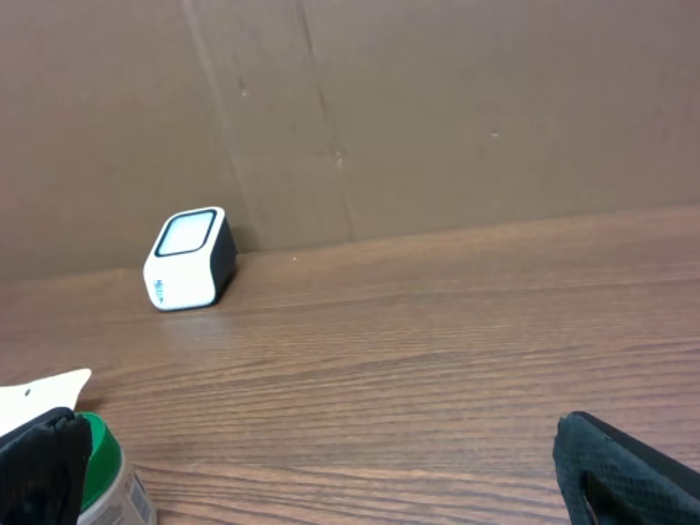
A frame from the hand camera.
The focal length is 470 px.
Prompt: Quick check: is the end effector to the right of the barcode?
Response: yep

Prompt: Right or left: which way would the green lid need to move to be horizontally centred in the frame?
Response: right

